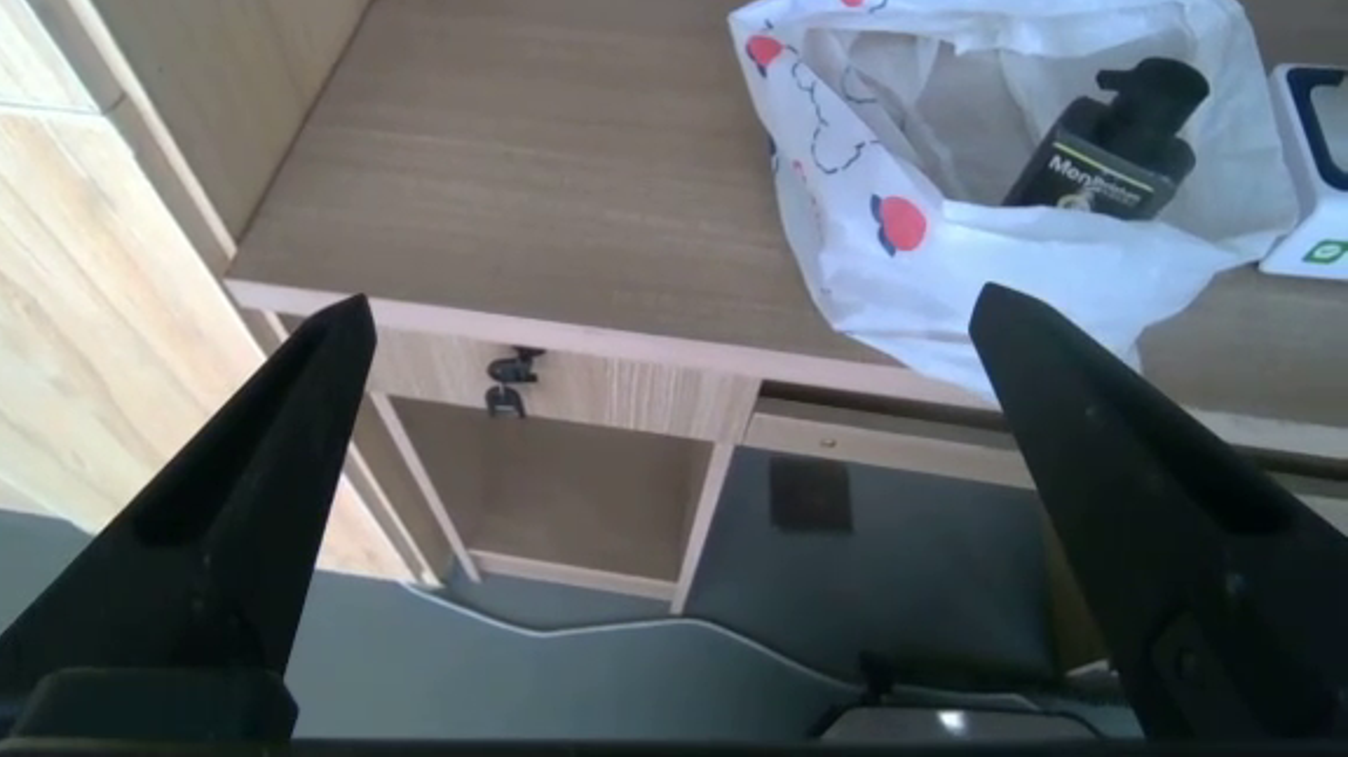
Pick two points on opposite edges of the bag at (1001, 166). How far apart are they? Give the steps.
Real span ≈ 28.2 cm
Edges: (784, 225), (1268, 94)
Span in pixels = √((1268 − 784)² + (225 − 94)²) = 501 px
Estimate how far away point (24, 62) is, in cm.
33.6
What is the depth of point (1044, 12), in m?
0.47
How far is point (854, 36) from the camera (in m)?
0.54
